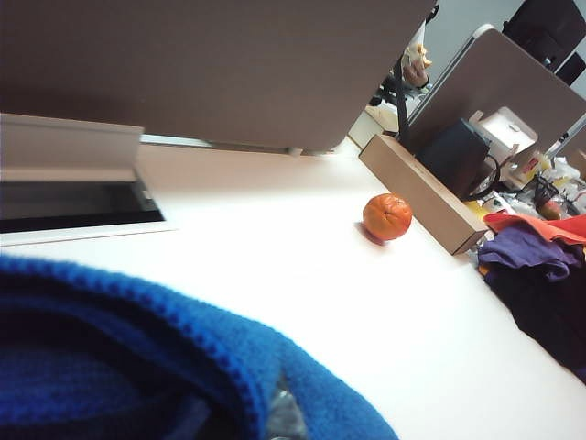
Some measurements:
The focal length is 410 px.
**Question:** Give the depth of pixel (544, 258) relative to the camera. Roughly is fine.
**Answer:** 74 centimeters

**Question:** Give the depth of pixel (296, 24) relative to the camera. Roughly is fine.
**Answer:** 52 centimeters

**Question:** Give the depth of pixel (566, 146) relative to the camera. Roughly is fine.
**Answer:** 196 centimeters

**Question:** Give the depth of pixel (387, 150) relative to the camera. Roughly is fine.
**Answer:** 87 centimeters

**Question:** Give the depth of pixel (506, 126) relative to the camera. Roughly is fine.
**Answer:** 104 centimeters

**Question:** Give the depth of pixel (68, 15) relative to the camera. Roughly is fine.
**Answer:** 37 centimeters

